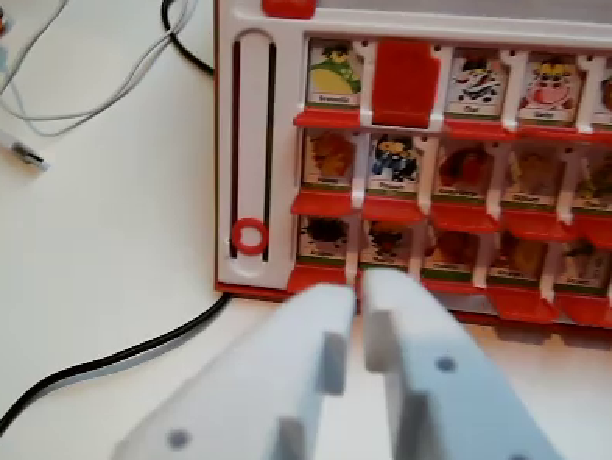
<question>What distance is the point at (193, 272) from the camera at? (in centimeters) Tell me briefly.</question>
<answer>Seen from the camera, the point at (193, 272) lies at a depth of 29.6 centimeters.</answer>
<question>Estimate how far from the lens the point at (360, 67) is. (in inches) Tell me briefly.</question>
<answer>In camera coordinates, the point at (360, 67) has a depth of 9.6 inches.</answer>
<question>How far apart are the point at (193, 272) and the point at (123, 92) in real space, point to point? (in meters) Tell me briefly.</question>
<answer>The real-world distance between the point at (193, 272) and the point at (123, 92) is approximately 0.142 meters.</answer>
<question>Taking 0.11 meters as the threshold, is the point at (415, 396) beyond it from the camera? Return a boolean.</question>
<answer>false</answer>
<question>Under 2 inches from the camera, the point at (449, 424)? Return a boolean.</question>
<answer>false</answer>
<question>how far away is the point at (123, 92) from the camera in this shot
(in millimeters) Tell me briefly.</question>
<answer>The range from the camera to the point at (123, 92) is 358 millimeters.</answer>
